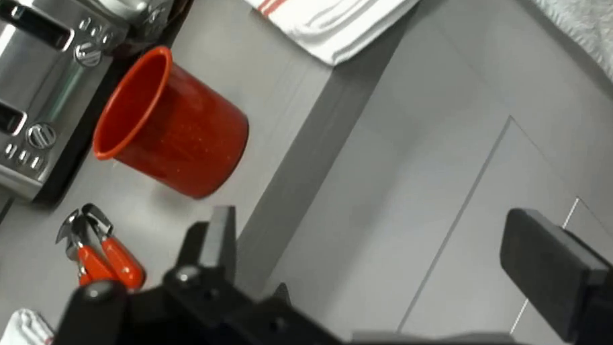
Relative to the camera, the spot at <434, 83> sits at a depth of 0.454 m.
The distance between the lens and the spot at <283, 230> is 0.336 m.
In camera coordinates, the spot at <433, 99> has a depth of 0.458 m.
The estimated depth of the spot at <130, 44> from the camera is 0.634 m.
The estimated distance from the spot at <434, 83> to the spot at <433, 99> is 0.014 m.
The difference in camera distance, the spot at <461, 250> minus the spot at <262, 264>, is 0.199 m.
